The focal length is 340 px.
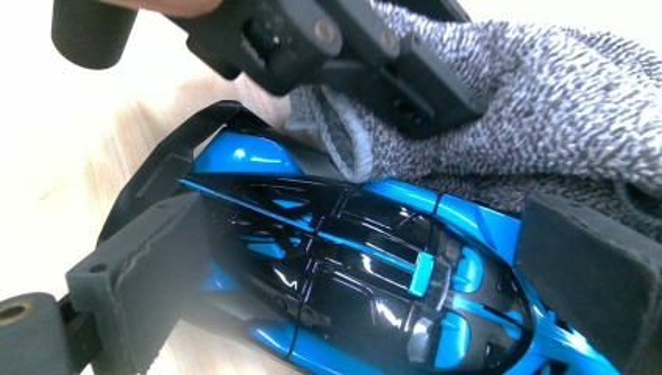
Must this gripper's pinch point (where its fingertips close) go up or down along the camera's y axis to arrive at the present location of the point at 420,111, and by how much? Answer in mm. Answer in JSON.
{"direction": "up", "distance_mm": 29}

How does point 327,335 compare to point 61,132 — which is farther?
point 61,132

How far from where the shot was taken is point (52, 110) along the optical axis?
166 mm

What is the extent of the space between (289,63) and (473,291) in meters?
0.076

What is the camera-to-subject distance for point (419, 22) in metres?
0.106

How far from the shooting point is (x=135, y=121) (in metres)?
0.160

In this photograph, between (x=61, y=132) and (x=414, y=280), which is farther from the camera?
(x=61, y=132)

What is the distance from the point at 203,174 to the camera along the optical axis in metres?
0.110

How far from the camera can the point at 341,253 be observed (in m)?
0.088

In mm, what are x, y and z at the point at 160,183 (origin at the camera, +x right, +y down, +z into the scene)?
(-53, -1, 106)

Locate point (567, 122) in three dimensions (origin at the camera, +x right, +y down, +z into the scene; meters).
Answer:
(0.064, -0.017, 0.091)

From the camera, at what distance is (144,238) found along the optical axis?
0.204 ft

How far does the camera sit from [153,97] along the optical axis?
6.55 inches

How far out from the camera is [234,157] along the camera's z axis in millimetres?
113

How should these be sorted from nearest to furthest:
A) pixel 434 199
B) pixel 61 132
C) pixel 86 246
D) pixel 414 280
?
pixel 414 280 < pixel 434 199 < pixel 86 246 < pixel 61 132

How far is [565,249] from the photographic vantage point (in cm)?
7.0

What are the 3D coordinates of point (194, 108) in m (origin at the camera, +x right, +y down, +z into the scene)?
(-0.065, -0.037, 0.162)

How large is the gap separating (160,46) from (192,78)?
35mm

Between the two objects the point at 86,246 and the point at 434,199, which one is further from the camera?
the point at 86,246

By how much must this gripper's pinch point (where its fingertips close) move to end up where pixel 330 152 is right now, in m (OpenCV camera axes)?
(-0.009, -0.018, 0.003)

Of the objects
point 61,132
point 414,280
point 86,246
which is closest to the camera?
point 414,280

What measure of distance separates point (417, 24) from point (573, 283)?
0.083 m

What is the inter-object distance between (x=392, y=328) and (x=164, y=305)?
5.2 cm

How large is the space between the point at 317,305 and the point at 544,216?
0.057 meters

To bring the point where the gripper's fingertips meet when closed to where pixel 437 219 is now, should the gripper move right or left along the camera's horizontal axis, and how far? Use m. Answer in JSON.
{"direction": "right", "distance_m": 0.023}

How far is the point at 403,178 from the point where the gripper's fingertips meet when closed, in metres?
0.019

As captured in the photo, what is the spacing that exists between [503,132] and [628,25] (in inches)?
5.53
